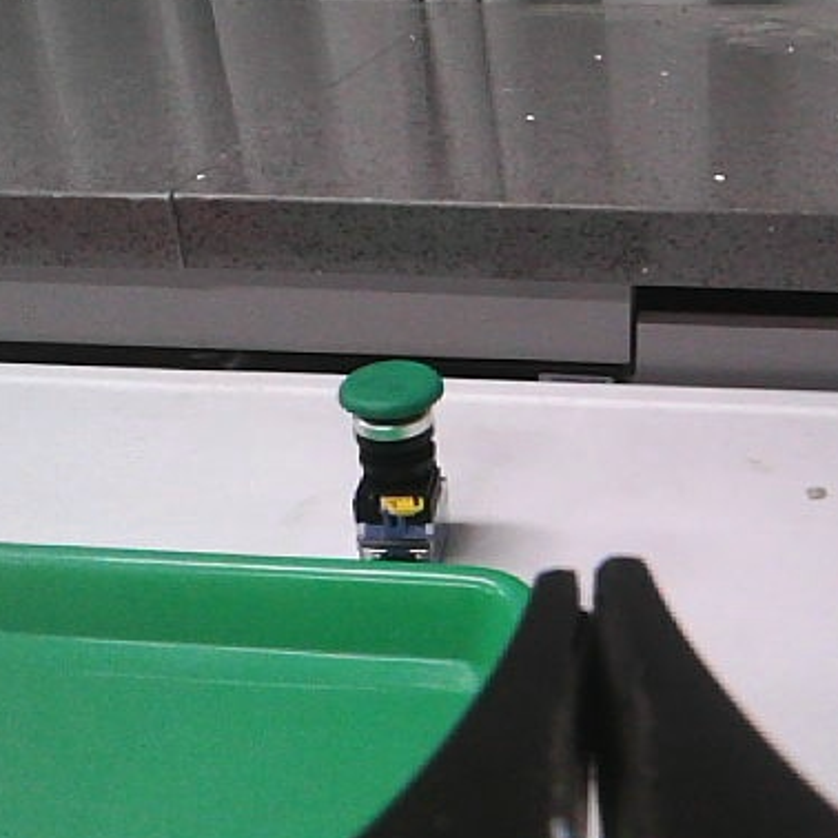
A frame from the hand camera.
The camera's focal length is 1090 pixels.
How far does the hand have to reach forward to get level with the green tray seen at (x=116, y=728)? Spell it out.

nineteen centimetres

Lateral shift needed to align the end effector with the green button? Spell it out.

left: seven centimetres

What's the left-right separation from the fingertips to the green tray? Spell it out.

left: fifteen centimetres

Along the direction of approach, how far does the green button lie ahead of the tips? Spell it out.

twenty-seven centimetres

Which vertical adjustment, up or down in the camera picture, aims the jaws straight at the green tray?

down

